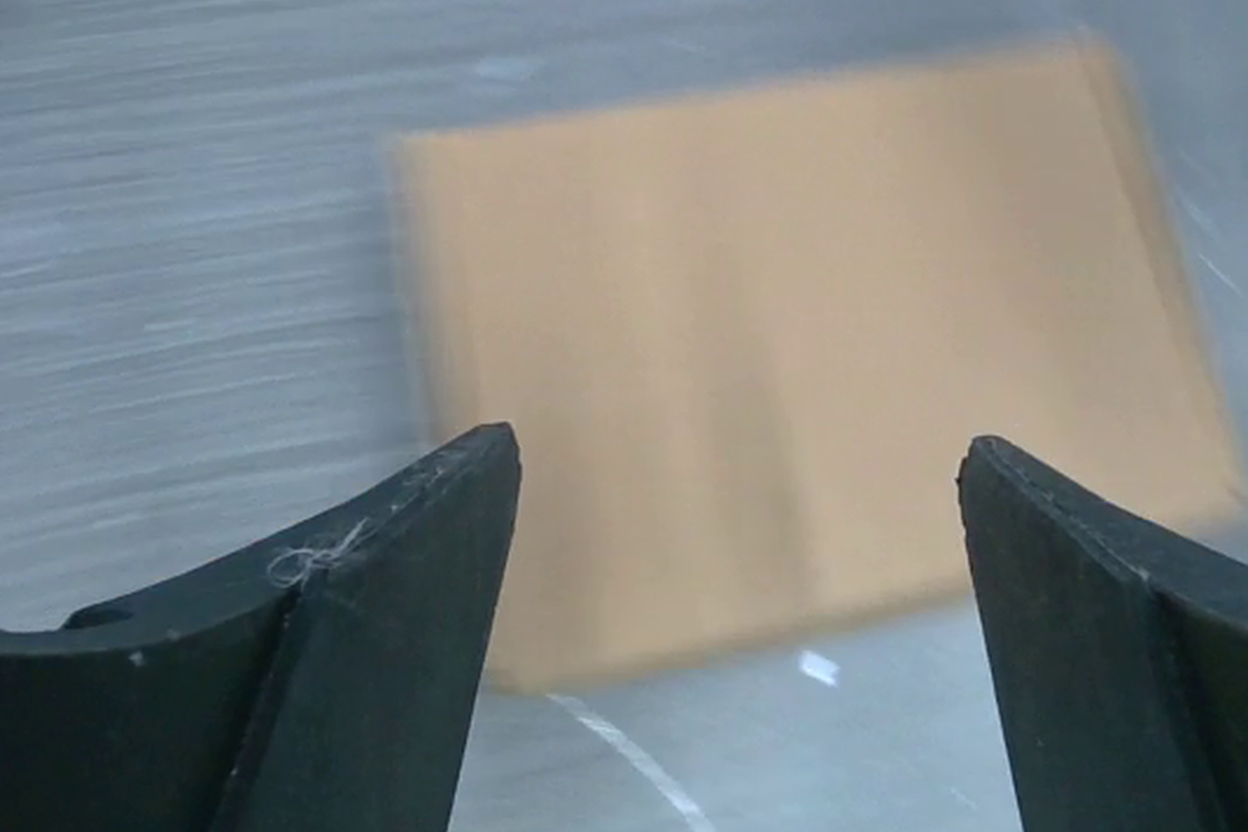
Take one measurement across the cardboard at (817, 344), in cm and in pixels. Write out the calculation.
Physical size ≈ 18.3 cm
Endpoints: (761, 87), (877, 613)
Apparent size = √((877 - 761)² + (613 - 87)²) = 539 px
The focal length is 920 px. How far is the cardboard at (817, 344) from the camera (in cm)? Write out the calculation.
Depth = focal length · physical size / apparent size = 920 · 18.3 / 539 = 31.2 cm
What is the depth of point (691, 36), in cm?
39.5
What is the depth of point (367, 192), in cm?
36.3
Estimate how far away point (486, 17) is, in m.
0.386
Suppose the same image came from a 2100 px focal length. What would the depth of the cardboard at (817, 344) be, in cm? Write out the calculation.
Depth = focal length · physical size / apparent size = 2100 · 18.3 / 539 = 71.3 cm
